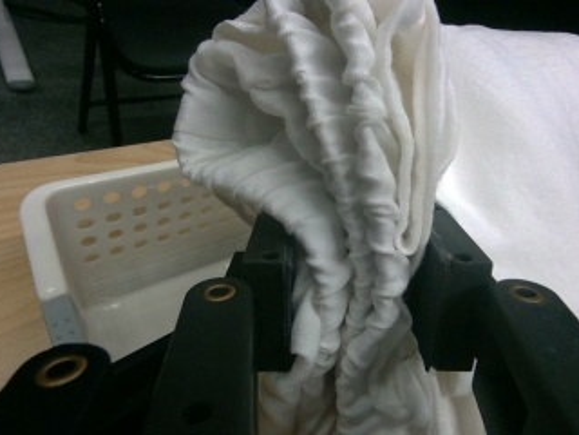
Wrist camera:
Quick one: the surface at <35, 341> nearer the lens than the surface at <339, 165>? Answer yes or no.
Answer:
no
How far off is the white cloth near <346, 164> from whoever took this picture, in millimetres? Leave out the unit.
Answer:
83
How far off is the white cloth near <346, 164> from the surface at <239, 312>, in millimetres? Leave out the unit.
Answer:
38
